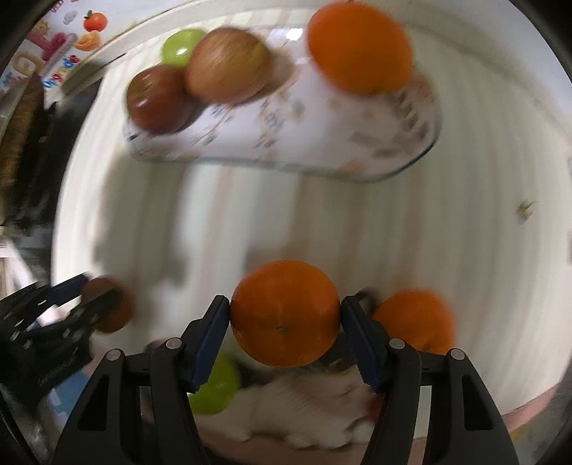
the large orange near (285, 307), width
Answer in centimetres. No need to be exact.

approx. 6 centimetres

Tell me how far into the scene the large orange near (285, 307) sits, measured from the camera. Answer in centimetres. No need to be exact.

approx. 10 centimetres

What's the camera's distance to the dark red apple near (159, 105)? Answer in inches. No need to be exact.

approx. 5 inches

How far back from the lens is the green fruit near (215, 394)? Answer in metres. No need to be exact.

approx. 0.11 metres

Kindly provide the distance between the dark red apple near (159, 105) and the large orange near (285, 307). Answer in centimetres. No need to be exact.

approx. 16 centimetres

